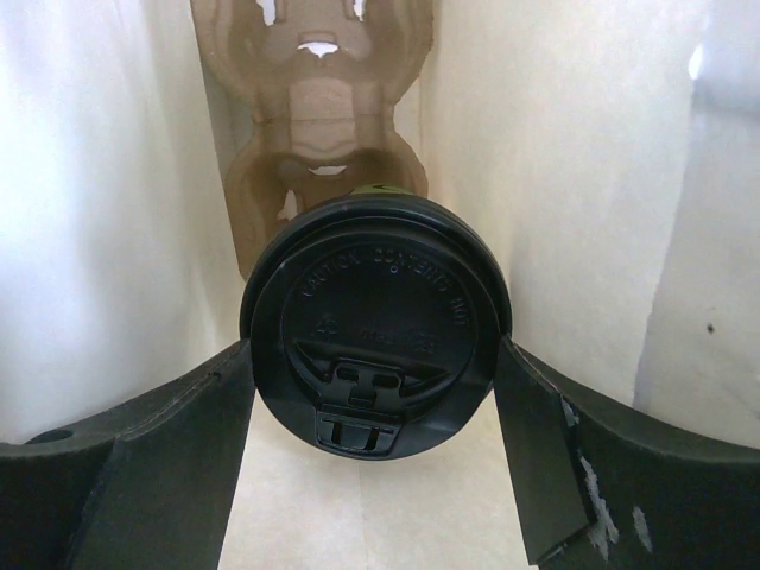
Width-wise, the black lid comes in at 80 mm.
